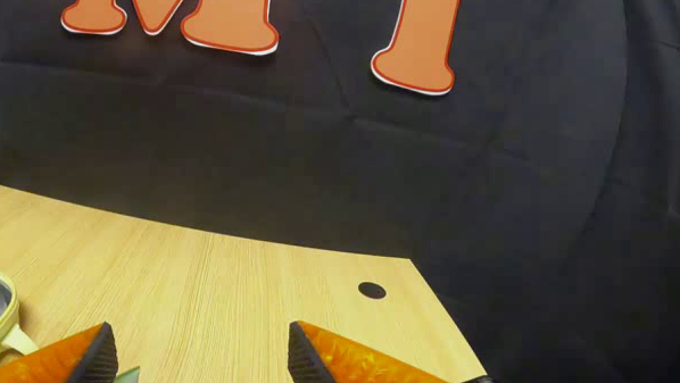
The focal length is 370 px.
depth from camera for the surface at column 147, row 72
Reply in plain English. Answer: Measured from the camera, the surface at column 147, row 72 is 46.6 cm away.
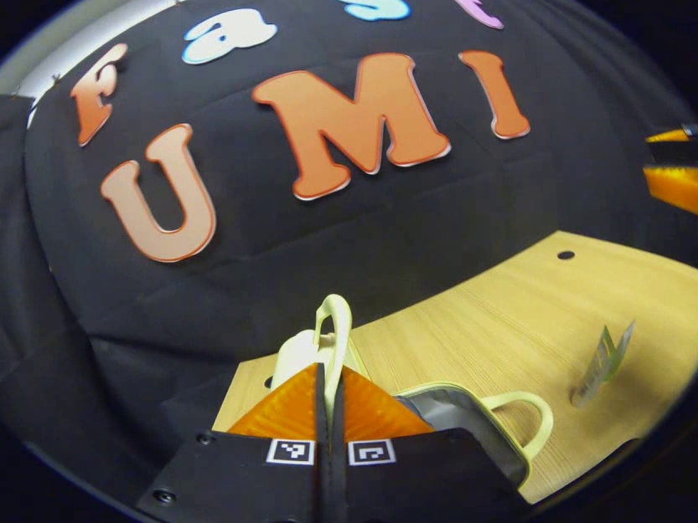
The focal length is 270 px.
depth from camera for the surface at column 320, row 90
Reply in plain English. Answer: Measured from the camera, the surface at column 320, row 90 is 45.0 cm away.
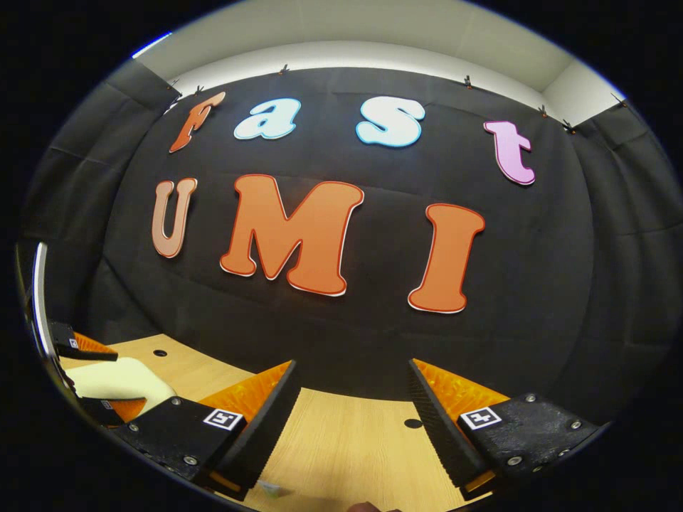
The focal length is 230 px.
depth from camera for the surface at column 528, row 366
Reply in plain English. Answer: Measured from the camera, the surface at column 528, row 366 is 45.6 cm away.
